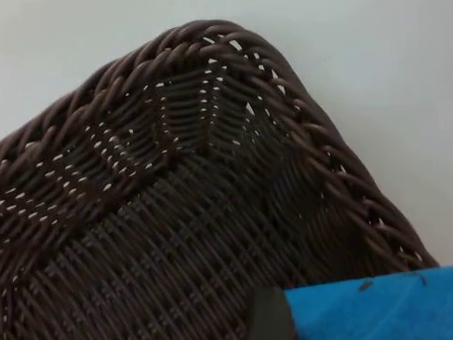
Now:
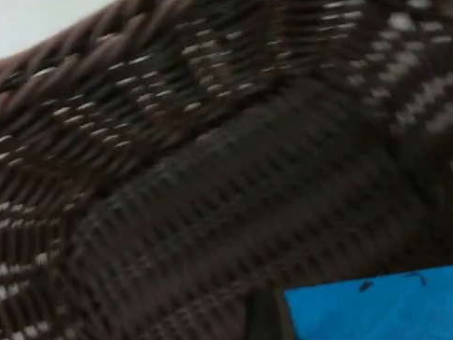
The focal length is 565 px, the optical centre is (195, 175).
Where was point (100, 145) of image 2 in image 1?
[36, 225]
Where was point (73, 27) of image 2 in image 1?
[4, 139]
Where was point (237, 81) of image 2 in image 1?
[140, 163]
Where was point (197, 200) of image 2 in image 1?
[119, 260]
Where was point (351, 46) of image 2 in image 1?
[221, 130]
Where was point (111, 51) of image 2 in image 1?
[33, 155]
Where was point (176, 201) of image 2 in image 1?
[101, 263]
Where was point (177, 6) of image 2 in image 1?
[80, 117]
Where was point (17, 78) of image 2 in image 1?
out of view
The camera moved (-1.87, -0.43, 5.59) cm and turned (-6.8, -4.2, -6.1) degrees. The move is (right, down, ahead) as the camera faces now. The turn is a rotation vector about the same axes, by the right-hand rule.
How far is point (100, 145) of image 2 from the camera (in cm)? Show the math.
Match in image 1: (36, 225)
Lens distortion: small
With the camera's turn undone = (36, 225) rotated by (6.8, 4.2, 6.1) degrees = (79, 143)
Shift in x = 79 - 100 = -21 px
Pixels from centre = 79 - 195 = -116 px
Depth = (focal length * move right - pixels from centre * move ahead) / shift = (565 * (-1.87) - (-116) * 5.59) / (-21) = (-1056.55 - (-648.44)) / (-21) = -408.11 / (-21) = 19.4 cm
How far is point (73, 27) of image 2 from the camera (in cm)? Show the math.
Match in image 1: (4, 139)
Lens distortion: small
With the camera's turn undone = (4, 139) rotated by (6.8, 4.2, 6.1) degrees = (55, 54)
Shift in y = 54 - 27 = 27 px
Pixels from centre = 54 - 175 = -121 px
Depth = (focal length * move down - pixels from centre * move ahead) / shift = (565 * (-0.43) - (-121) * 5.59) / 27 = (-242.95 - (-676.39)) / 27 = 433.44 / 27 = 16.1 cm
